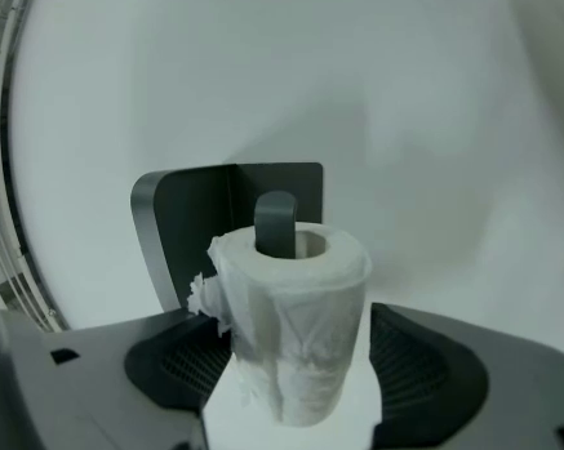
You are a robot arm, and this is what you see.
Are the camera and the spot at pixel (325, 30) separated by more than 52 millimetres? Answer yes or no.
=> yes
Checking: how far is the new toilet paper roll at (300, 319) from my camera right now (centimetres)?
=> 6.4 centimetres from the camera.
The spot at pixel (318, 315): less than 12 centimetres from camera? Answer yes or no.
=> yes
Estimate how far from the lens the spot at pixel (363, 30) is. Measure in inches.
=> About 4.1 inches.
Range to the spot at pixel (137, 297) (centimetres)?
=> Maybe 31.9 centimetres.
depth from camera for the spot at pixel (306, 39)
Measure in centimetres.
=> About 12.0 centimetres.
